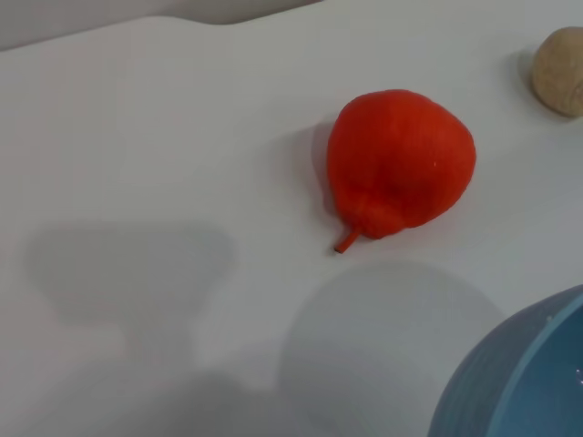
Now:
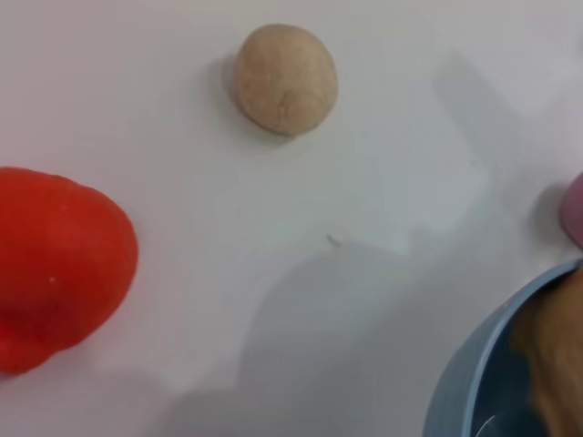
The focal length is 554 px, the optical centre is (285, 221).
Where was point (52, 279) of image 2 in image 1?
[433, 165]
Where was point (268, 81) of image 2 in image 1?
[570, 67]
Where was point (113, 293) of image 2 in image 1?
[459, 190]
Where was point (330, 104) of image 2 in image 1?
out of view
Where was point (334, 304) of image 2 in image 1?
out of view
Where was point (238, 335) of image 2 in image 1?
[524, 257]
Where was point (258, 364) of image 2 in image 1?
[539, 282]
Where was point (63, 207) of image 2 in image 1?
[444, 119]
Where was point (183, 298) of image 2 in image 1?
[483, 220]
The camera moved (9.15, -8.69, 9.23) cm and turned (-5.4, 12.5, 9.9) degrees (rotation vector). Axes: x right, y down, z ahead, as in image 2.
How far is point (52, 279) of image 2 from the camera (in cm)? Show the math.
In image 1: (433, 165)
Lens distortion: small
Without the rotation = (433, 165) rotated by (5.4, -12.5, -9.9) degrees = (295, 100)
Shift in x = 295 - 52 = 243 px
Pixels from centre = 295 - 285 = 10 px
Depth = (focal length · move right - pixels from centre · move ahead) / shift = (554 · 9.15 - 10 · 9.23) / 243 = (5069.1 - 92.3) / 243 = 4976.8 / 243 = 20.5 cm
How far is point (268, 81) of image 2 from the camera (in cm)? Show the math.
In image 1: (570, 67)
Lens distortion: small
Without the rotation = (570, 67) rotated by (5.4, -12.5, -9.9) degrees = (405, -12)
Shift in x = 405 - 268 = 137 px
Pixels from centre = 405 - 285 = 120 px
Depth = (focal length · move right - pixels from centre · move ahead) / shift = (554 · 9.15 - 120 · 9.23) / 137 = (5069.1 - 1107.6) / 137 = 3961.5 / 137 = 28.9 cm
